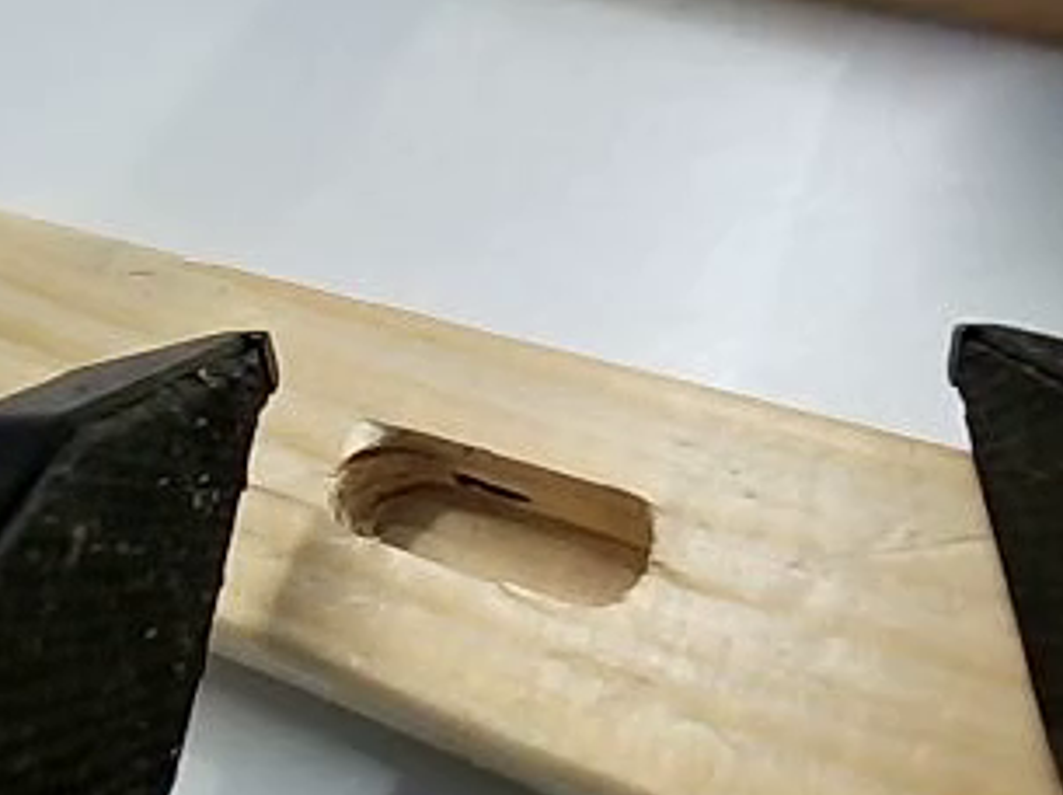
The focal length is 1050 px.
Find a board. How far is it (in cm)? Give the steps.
Location: (705, 611)
Endpoints: (411, 732), (571, 357)
Size in pixels = sqrt((571 - 411)**2 + (732 - 357)**2) = 408 px
True size ~ 4.0 cm
Depth = focal length * true size / size in pixels = 1050 * 4.0 / 408 = 10.3 cm
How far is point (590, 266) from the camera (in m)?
0.141
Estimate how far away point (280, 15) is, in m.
0.181
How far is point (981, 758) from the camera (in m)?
0.087
